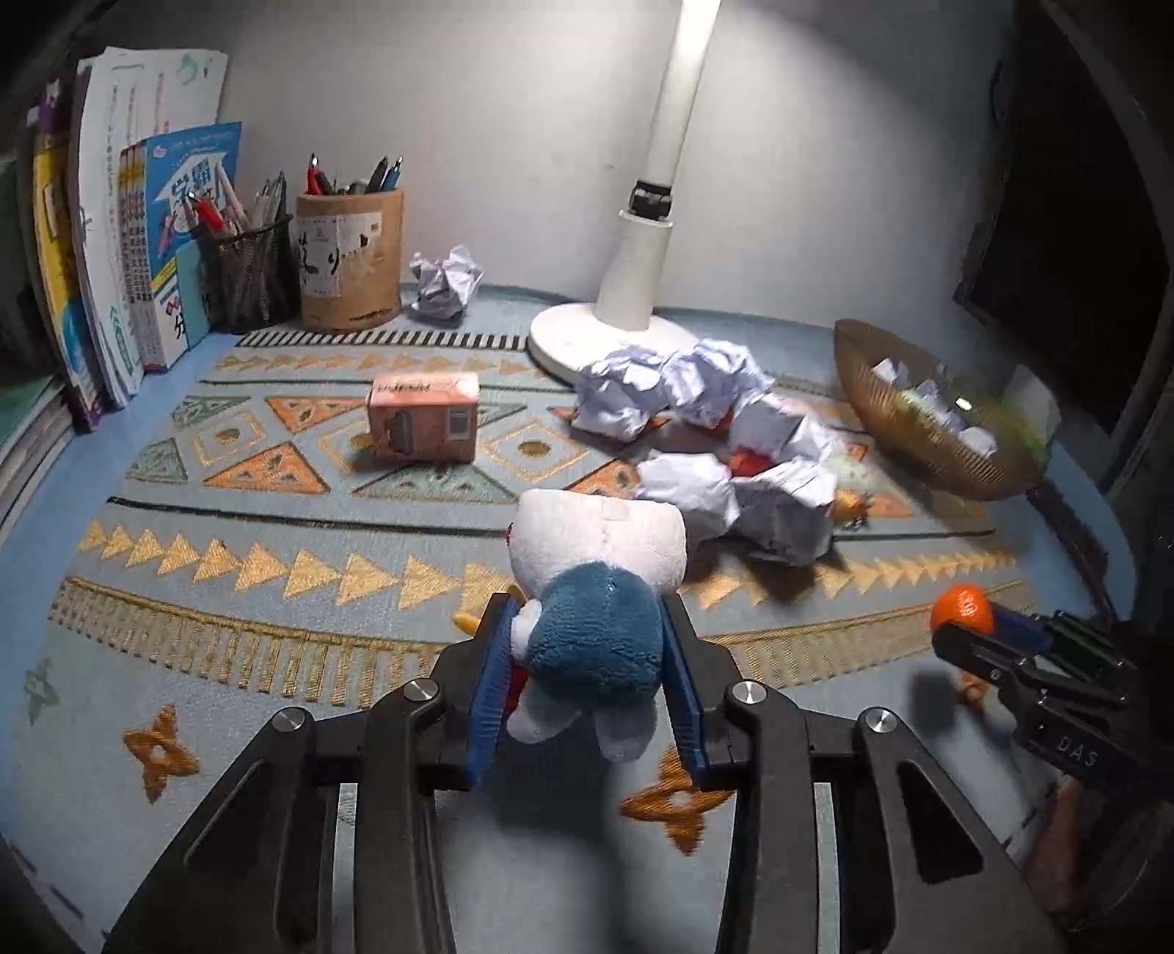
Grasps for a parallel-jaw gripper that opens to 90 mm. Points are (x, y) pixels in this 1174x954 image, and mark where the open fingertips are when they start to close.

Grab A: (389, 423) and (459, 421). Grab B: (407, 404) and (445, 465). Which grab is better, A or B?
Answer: B

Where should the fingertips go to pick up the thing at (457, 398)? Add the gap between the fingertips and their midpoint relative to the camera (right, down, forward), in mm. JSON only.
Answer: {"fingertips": [[357, 427], [492, 419]], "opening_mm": 76, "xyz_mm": [-86, -37, 234]}

